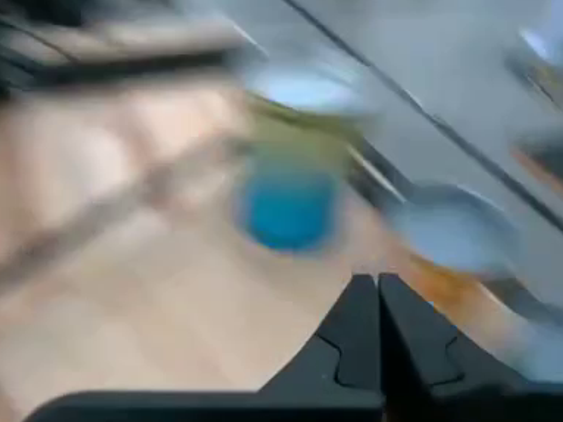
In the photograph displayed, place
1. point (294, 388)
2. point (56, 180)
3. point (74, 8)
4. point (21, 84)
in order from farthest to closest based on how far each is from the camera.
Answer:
point (21, 84), point (56, 180), point (74, 8), point (294, 388)

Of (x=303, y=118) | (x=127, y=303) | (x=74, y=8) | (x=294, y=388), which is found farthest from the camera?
(x=74, y=8)

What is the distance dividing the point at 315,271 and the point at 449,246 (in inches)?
3.23

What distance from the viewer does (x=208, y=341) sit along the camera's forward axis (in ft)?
0.778

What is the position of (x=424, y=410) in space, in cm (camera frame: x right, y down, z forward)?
(2.0, 2.7, 6.3)

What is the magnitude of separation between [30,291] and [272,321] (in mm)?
274

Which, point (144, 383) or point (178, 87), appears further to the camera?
point (178, 87)

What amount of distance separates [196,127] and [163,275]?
1.281ft

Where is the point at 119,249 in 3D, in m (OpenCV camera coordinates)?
(-0.088, 0.021, 0.274)

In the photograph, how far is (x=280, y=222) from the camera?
259 millimetres

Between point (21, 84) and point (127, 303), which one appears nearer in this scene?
point (127, 303)

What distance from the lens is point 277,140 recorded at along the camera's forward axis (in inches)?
8.75

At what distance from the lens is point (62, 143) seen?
578 millimetres

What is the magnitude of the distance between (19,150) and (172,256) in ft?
1.250

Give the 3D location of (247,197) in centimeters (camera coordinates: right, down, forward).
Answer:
(-1.8, -0.7, 26.5)

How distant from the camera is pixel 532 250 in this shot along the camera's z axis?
5.334 feet

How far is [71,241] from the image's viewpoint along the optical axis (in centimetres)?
46.9

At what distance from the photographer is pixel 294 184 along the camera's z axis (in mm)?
238

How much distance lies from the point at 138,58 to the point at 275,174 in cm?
56.3

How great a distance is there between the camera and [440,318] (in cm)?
7.9

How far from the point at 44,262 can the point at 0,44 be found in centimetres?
34.0

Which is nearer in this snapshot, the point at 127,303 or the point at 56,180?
the point at 127,303

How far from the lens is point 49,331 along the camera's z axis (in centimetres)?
23.5
